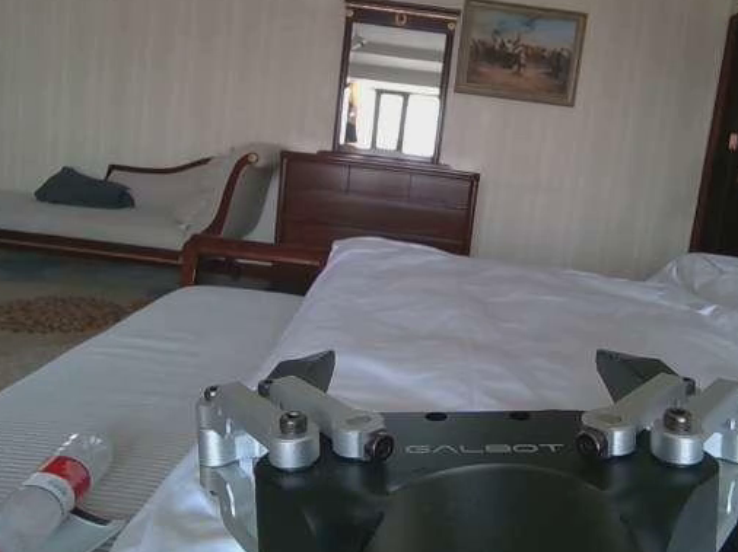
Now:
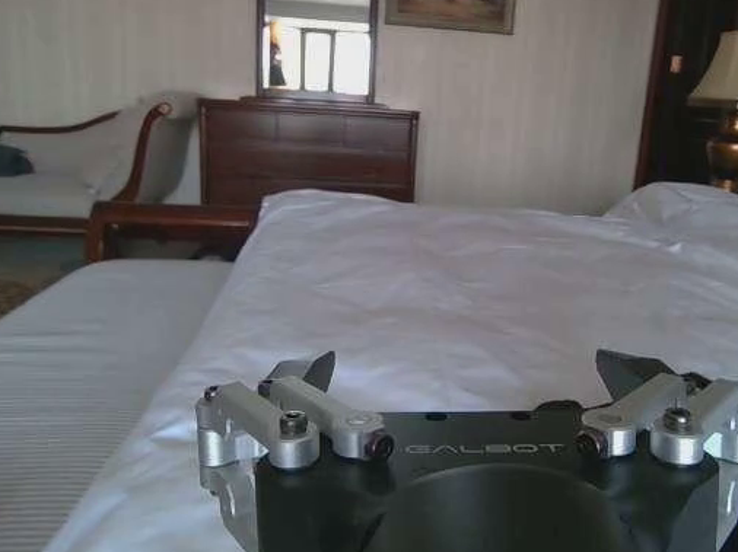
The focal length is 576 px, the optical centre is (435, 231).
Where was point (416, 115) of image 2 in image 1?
[477, 177]
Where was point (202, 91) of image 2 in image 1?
[285, 144]
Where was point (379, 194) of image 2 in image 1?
[437, 246]
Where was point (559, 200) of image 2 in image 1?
[611, 266]
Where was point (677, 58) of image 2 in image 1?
[735, 137]
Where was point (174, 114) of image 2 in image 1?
[260, 163]
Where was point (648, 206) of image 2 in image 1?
[683, 273]
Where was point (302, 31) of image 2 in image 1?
[378, 92]
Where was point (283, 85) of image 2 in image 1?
[356, 142]
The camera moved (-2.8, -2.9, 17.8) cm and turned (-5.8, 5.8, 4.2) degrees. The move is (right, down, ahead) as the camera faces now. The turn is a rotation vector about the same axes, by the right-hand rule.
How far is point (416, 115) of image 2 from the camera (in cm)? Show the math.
Same point in image 1: (477, 177)
Lens distortion: small
Corrected for the turn = (477, 177) rotated by (5.8, -5.8, -4.2) degrees = (413, 117)
Shift in x = 413 - 416 = -3 px, too small to triangulate
Depth by eye ≈ 312.4 cm
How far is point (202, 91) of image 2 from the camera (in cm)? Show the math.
Same point in image 1: (285, 144)
Lens distortion: small
Corrected for the turn = (285, 144) rotated by (5.8, -5.8, -4.2) degrees = (208, 93)
Shift in x = 208 - 202 = 6 px, too small to triangulate
Depth by eye ≈ 333.1 cm
